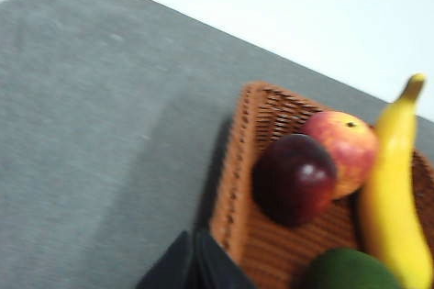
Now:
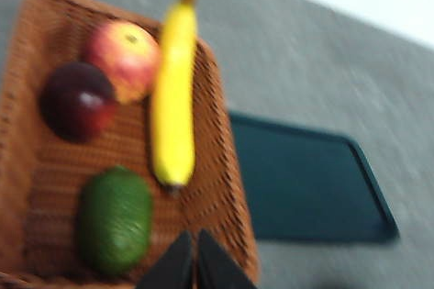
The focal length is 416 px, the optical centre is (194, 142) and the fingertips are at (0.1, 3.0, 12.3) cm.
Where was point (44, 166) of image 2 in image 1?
[250, 239]
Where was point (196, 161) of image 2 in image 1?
out of view
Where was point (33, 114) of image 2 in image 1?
[246, 184]
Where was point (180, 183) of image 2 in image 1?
out of view
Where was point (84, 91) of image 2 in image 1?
[308, 161]
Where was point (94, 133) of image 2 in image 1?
[310, 215]
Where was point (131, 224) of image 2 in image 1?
out of view
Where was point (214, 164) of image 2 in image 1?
out of view
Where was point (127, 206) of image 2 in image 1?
[379, 285]
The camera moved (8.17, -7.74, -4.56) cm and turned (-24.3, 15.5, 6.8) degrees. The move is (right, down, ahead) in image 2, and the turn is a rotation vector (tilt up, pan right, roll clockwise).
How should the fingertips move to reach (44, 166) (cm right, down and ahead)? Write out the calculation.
In image 1: (250, 239)
Lens distortion: small
With the camera's turn undone = (250, 239) rotated by (24.3, -15.5, -6.8) degrees = (136, 59)
Disparity in y = 59 − 166 = -107 px
Pixels from centre = 59 − 142 = -83 px
Depth = (focal length × move down − pixels from centre × move ahead) ÷ disparity = (416 × (-7.74) − (-83) × (-4.56)) ÷ (-107) = (-3219.84 − 378.48) ÷ (-107) = -3598.32 ÷ (-107) = 33.6 cm
Right of the camera = (x − centre x) × depth ÷ focal length = (44 − 194) × 33.6 ÷ 416 = -12.1 cm
Down from the camera = (y − centre y) × depth ÷ focal length = (166 − 142) × 33.6 ÷ 416 = 1.9 cm
Offset = (right, down, depth) − fingertips = (-12.1, 1.9, 33.6) − (0.1, 3.0, 12.3) = (-12.2, -1.1, 21.3) cm
Would the fingertips close on that exact spot? no
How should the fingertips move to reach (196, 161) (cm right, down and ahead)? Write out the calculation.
In image 1: out of view, so can't triangulate
Depth ≈ 39.2 cm
Right of the camera = (x − centre x) × depth ÷ focal length = (196 − 194) × 39.2 ÷ 416 = 0.2 cm
Down from the camera = (y − centre y) × depth ÷ focal length = (161 − 142) × 39.2 ÷ 416 = 1.8 cm
Offset = (right, down, depth) − fingertips = (0.2, 1.8, 39.2) − (0.1, 3.0, 12.3) = (0.1, -1.2, 26.9) cm
Would the fingertips close on that exact spot? no
